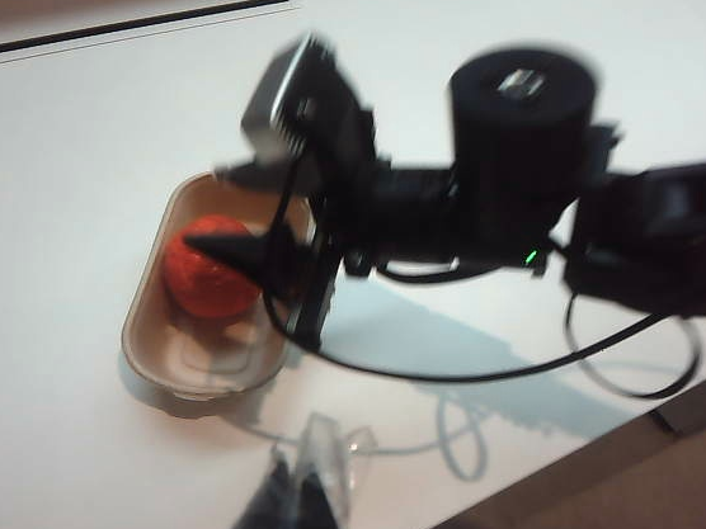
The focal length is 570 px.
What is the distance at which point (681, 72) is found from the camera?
701mm

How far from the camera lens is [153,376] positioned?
0.38m

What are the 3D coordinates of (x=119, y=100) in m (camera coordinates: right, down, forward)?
(-0.231, -0.162, 0.569)

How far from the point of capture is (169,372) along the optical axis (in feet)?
1.40

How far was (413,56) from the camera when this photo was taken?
0.66 meters

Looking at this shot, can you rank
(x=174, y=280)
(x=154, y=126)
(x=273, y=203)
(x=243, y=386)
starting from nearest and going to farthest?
(x=243, y=386)
(x=174, y=280)
(x=273, y=203)
(x=154, y=126)

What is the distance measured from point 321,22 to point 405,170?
1.413ft

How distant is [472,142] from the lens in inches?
9.87

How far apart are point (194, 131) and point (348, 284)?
222mm

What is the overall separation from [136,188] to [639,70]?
0.59 meters

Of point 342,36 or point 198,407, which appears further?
point 342,36

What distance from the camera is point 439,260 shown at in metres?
0.31

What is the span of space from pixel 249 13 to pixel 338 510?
1.776ft

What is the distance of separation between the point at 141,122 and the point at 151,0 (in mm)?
192

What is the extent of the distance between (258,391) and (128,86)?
34.8 centimetres

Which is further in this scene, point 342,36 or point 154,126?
point 342,36

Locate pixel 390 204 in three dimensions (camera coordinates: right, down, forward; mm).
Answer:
(20, -32, 305)

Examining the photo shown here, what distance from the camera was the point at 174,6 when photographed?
25.74 inches

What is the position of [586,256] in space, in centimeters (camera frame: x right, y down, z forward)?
(11.2, -0.4, 27.9)

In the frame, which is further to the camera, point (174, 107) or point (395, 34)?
point (395, 34)

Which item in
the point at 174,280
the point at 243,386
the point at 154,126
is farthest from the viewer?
the point at 154,126

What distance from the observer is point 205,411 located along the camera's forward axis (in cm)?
42.0

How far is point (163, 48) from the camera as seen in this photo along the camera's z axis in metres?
0.61
